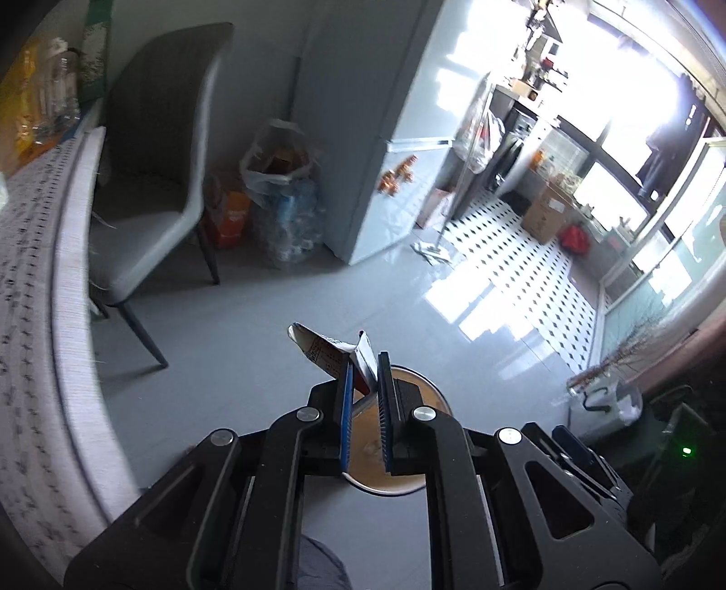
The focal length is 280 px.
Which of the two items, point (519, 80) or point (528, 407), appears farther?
point (519, 80)

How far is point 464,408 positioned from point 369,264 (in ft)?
2.418

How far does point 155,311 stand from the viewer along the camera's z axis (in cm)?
81.7

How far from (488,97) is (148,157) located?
1.404 metres

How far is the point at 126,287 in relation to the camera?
44.6cm

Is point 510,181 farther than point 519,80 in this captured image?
Yes

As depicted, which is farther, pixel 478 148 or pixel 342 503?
pixel 478 148

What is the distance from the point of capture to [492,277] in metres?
1.473

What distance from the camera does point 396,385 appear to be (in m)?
0.096

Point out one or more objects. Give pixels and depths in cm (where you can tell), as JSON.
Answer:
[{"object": "crumpled printed wrapper", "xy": [333, 351], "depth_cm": 12.0}, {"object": "desk", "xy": [41, 344]}]

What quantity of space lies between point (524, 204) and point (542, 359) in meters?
1.715

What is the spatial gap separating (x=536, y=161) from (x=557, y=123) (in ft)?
1.557

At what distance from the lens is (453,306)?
124.7 centimetres

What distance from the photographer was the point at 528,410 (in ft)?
3.263

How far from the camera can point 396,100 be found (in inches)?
26.30

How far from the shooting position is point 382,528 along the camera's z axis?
61.0cm

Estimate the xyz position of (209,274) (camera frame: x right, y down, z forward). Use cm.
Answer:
(-60.1, -6.5, 98.0)

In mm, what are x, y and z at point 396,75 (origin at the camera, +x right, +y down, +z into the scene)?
(97, -615, 615)
